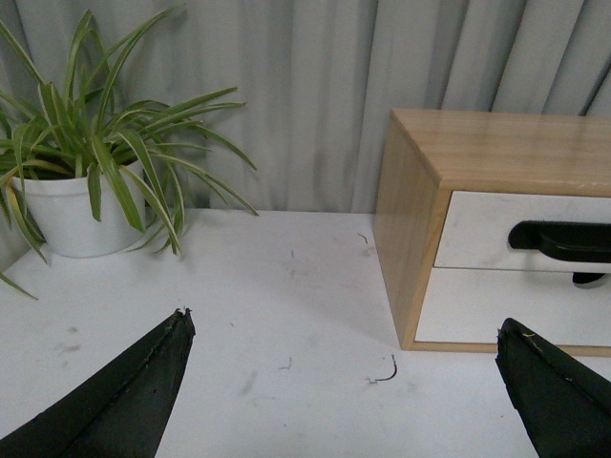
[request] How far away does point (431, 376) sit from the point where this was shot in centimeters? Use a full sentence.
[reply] Point (431, 376) is at a depth of 40.0 centimeters.
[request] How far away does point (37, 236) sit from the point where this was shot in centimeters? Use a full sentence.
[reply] Point (37, 236) is at a depth of 56.4 centimeters.
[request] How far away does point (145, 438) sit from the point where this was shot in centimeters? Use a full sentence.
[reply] Point (145, 438) is at a depth of 8.0 centimeters.
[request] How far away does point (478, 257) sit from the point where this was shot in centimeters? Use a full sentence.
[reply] Point (478, 257) is at a depth of 35.7 centimeters.
